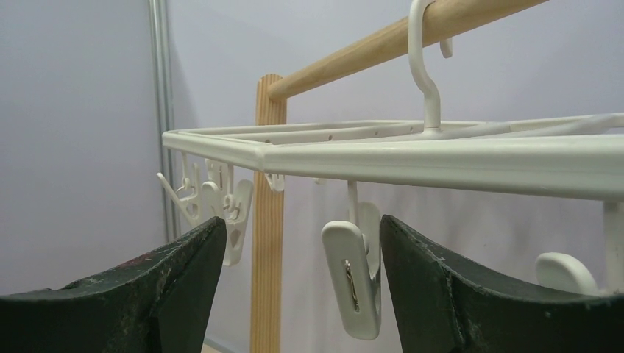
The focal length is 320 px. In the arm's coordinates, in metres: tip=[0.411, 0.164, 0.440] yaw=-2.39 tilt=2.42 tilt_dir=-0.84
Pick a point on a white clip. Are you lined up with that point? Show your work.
White clip: pixel (349, 243)
Where the gripper would land if lowered straight down: (303, 222)
Gap right in the picture ≈ 0.020 m
Gap up in the picture ≈ -0.016 m
Picture right, in the arm's axes = (cos(yaw), sin(yaw)) = (cos(-2.39), sin(-2.39)) = (-0.731, -0.683)
Picture up, in the arm's axes = (-sin(yaw), cos(yaw)) = (0.683, -0.731)
Move = gap right * picture right + gap up * picture up = 0.020 * (-0.731, -0.683) + (-0.016) * (0.683, -0.731) = (-0.026, -0.002) m
Goal = tip + move = (0.411, 0.164) + (-0.026, -0.002) = (0.385, 0.162) m
Distance to move = sqrt((-0.026)^2 + (-0.002)^2) = 0.026 m
Lined up (within 0.02 m)? 0.026 >= 0.02, so no
